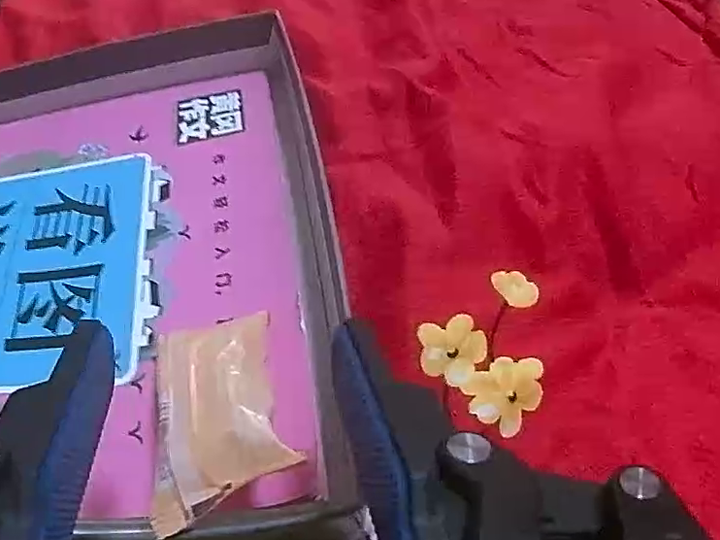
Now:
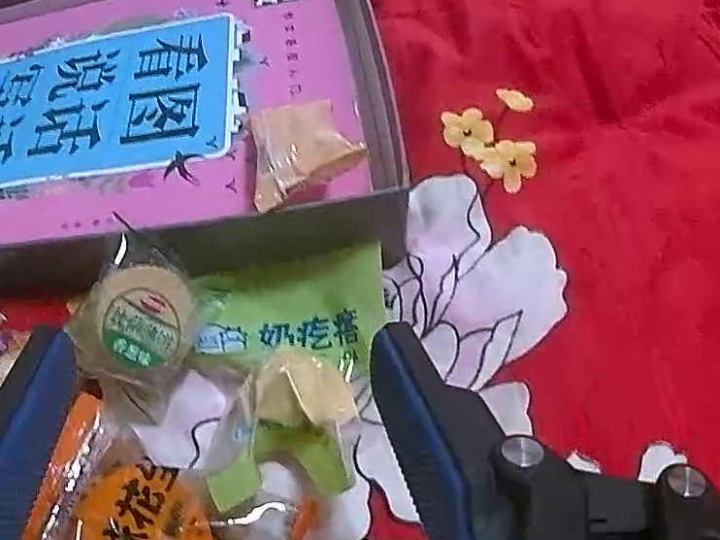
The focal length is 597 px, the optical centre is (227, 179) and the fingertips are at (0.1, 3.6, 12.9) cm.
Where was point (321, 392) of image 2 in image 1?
out of view
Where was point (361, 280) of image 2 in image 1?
out of view
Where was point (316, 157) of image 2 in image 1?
[232, 466]
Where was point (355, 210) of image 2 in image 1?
[289, 527]
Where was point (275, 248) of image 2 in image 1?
out of view
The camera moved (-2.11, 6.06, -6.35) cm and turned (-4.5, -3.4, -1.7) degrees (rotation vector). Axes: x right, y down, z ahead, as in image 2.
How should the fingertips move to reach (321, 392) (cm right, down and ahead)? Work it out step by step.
Same point in image 1: out of view, so can't triangulate
Estimated depth ≈ 15.6 cm
Right of the camera ≈ 2.6 cm
Down from the camera ≈ 5.9 cm
From the fingertips = (right, down, depth) − fingertips = (2.6, 5.9, 15.6) − (0.1, 3.6, 12.9) = (2.5, 2.3, 2.7) cm
Is that point where the fingertips would close? no
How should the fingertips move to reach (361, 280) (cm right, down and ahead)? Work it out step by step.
Same point in image 1: out of view, so can't triangulate
Estimated depth ≈ 19.4 cm
Right of the camera ≈ 4.5 cm
Down from the camera ≈ 3.4 cm
From the fingertips = (right, down, depth) − fingertips = (4.5, 3.4, 19.4) − (0.1, 3.6, 12.9) = (4.4, -0.2, 6.5) cm
Is that point where the fingertips would close? no
